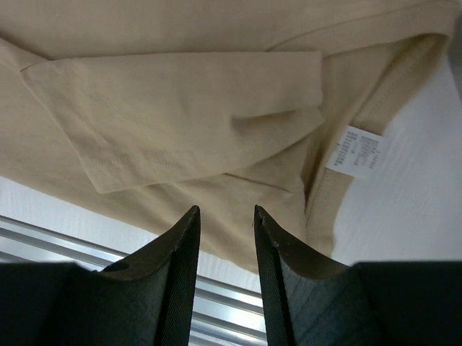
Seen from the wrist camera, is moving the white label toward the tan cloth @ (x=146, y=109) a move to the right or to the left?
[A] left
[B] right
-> [A]
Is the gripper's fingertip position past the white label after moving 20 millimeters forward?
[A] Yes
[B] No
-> [B]
